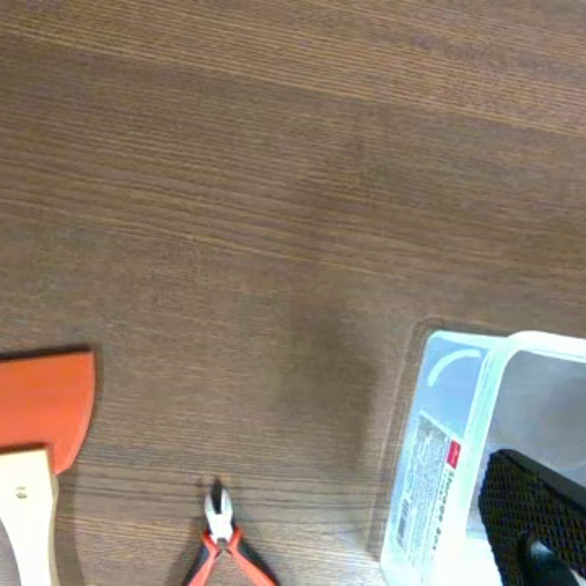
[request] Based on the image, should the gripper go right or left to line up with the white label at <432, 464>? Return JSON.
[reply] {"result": "right"}
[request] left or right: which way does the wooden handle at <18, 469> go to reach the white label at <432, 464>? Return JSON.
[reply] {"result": "right"}
